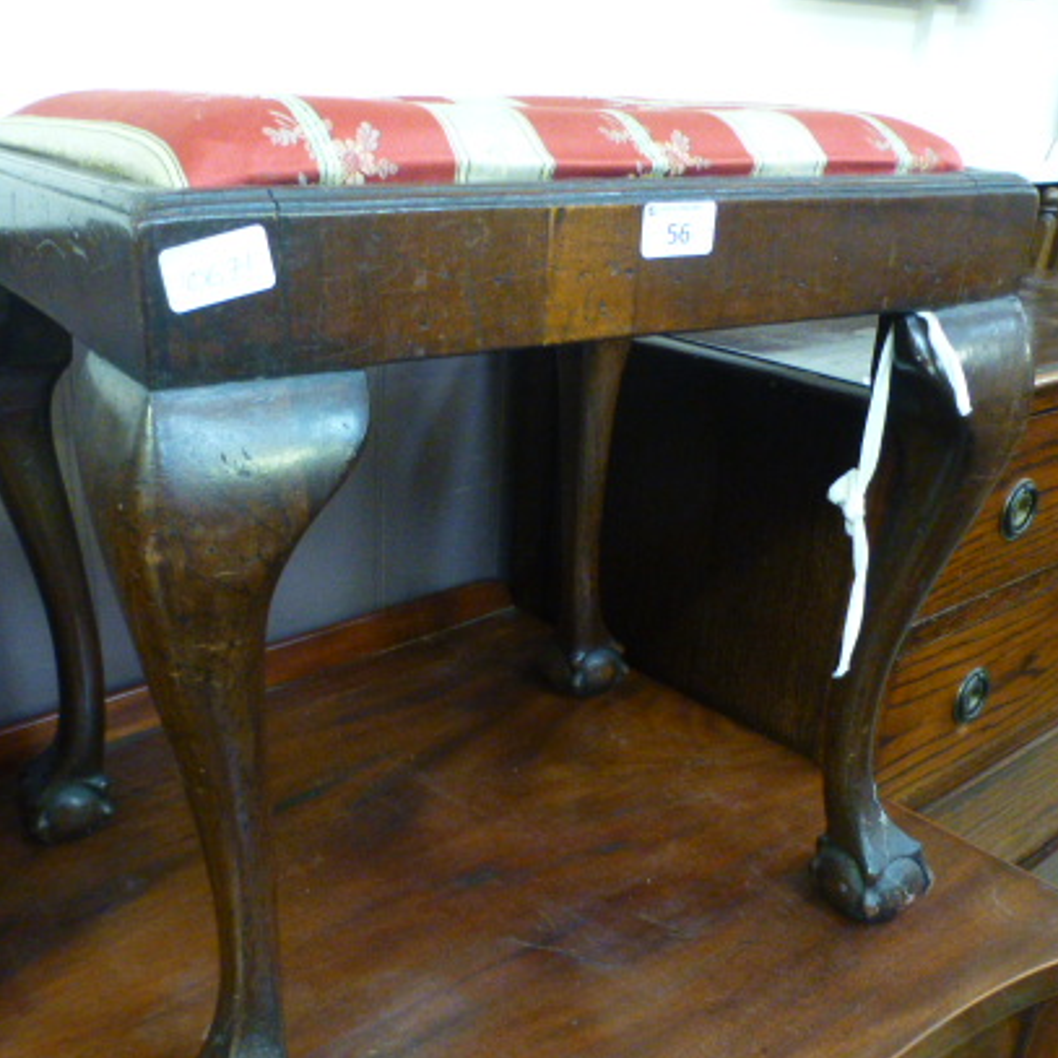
Please determine whether the hanging tag string at pixel (x=872, y=456) is closer to the camera than the striped fabric cushion at pixel (x=456, y=139).
=> nope
how far is it the white paper tag at pixel (x=217, y=269) to the hanging tag string at pixel (x=872, y=456)
I need it in inches. Roughly is fine.
=> Approximately 15 inches.
Tell me the distance from the viewpoint to the white paper tag at pixel (x=217, y=269). I need it in inches. Roughly is fine.
=> Roughly 20 inches from the viewpoint.
Depth of pixel (x=892, y=981) from the viewer, in inches? Roughly is fine.
=> About 32 inches.
closest to cam between pixel (x=996, y=913) and pixel (x=399, y=341)?
=> Closer: pixel (x=399, y=341)
What's the camera's distance to pixel (x=53, y=921), in inches? Roughly is fine.
=> Close to 33 inches.
Tell me how far it is between pixel (x=892, y=981) and the striped fabric cushion at pixel (x=456, y=139). I need it in inches. Roughly is fine.
=> approx 20 inches
